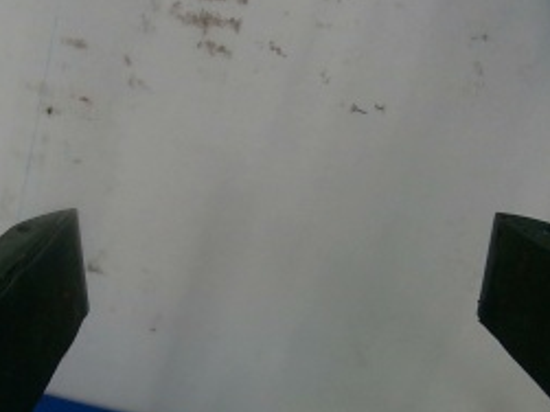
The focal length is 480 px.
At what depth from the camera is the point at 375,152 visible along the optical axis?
22.1 cm

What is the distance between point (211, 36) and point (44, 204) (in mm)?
109

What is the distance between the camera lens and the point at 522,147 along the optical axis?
0.226 meters

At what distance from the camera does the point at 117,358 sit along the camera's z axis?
0.237m

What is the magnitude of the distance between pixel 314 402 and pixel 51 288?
0.202 m

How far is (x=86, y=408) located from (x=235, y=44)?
196 mm

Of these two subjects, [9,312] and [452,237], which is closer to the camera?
[9,312]

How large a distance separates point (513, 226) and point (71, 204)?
0.187 meters

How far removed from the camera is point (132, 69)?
202mm

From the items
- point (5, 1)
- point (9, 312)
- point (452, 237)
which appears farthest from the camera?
point (452, 237)

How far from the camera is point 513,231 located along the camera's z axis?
0.292 feet

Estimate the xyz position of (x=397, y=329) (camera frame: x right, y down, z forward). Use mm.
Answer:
(61, 62, 245)

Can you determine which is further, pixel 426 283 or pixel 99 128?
pixel 426 283

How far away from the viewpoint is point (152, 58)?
0.202 m

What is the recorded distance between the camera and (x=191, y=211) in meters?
0.221

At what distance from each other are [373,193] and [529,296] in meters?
0.141

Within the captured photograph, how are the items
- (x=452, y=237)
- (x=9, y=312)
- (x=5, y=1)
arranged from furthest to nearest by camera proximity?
(x=452, y=237), (x=5, y=1), (x=9, y=312)

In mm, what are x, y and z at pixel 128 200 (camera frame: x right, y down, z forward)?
(-68, -3, 217)

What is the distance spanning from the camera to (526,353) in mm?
87

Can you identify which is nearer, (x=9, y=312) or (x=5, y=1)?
(x=9, y=312)

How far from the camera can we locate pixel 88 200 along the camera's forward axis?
21.5 cm

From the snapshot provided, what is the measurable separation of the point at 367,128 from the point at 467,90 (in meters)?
0.047

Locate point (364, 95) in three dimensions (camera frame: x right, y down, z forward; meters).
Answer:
(0.039, -0.049, 0.214)
